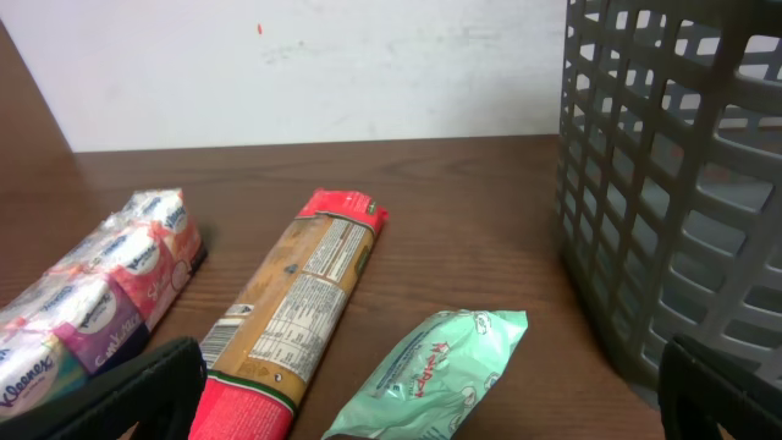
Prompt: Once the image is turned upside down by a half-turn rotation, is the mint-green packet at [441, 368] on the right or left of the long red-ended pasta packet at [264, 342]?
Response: left

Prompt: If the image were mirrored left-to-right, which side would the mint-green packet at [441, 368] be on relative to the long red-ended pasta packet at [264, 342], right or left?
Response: left

